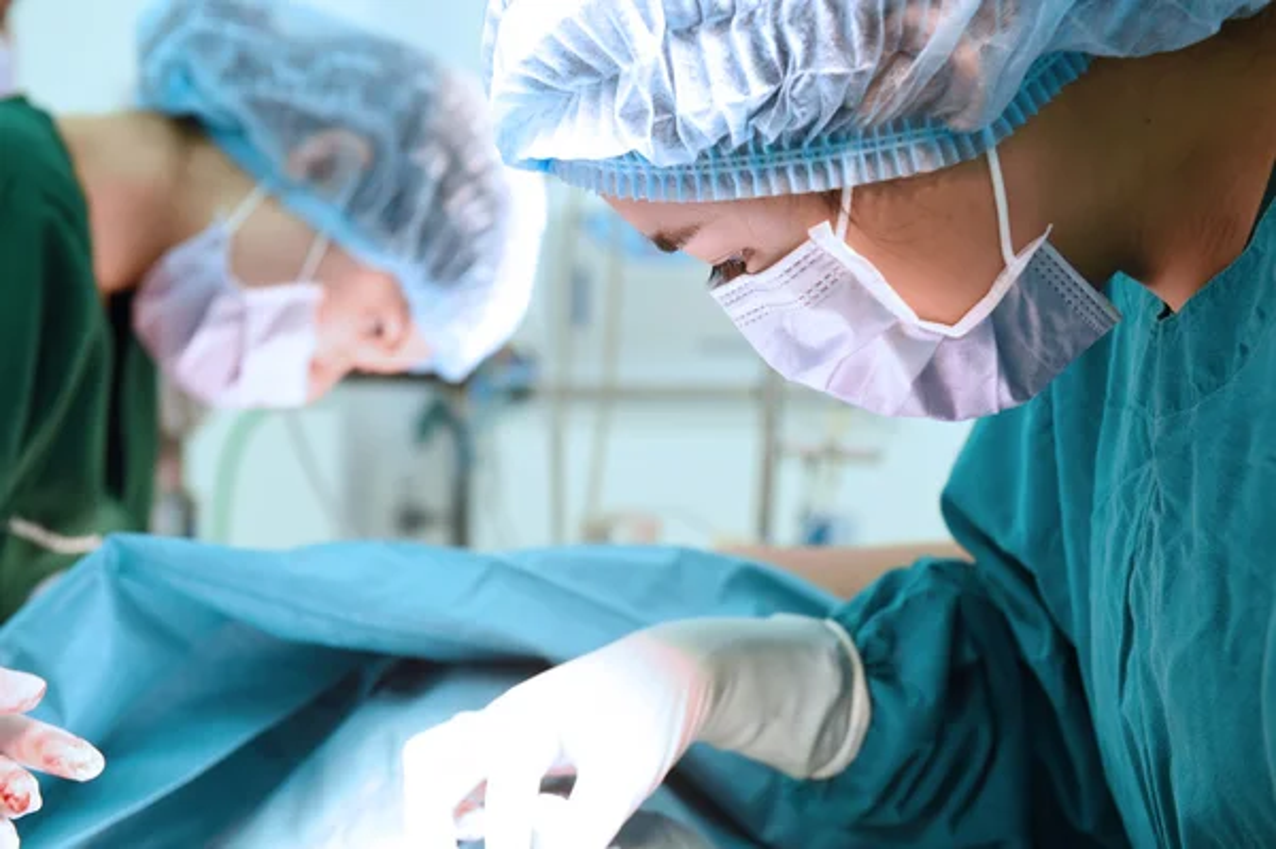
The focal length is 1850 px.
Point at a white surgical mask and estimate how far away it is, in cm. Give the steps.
Position in the image: (909, 352)
Edges: (730, 318), (1104, 330)
Size in the image = sqrt((1104 - 730)**2 + (330 - 318)**2) = 374 px
Physical size ~ 15.0 cm
Depth = focal length * physical size / size in the image = 1850 * 15.0 / 374 = 74.2 cm
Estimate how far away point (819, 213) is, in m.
0.721
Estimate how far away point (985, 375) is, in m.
0.743
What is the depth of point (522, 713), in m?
0.750
